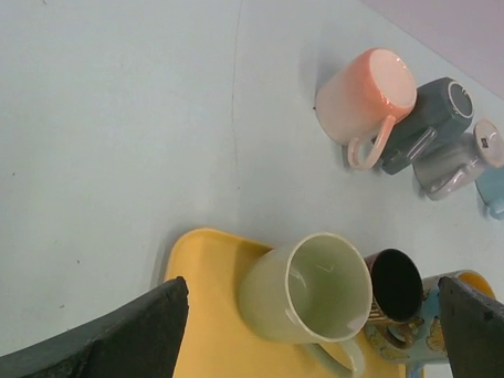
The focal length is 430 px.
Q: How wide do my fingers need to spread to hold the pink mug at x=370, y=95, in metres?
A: 0.114 metres
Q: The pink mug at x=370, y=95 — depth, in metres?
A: 0.453 metres
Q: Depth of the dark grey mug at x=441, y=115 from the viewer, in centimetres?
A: 49.1 centimetres
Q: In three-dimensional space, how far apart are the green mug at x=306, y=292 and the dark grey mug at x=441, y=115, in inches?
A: 10.0 inches
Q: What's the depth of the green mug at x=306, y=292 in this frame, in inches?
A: 16.6 inches
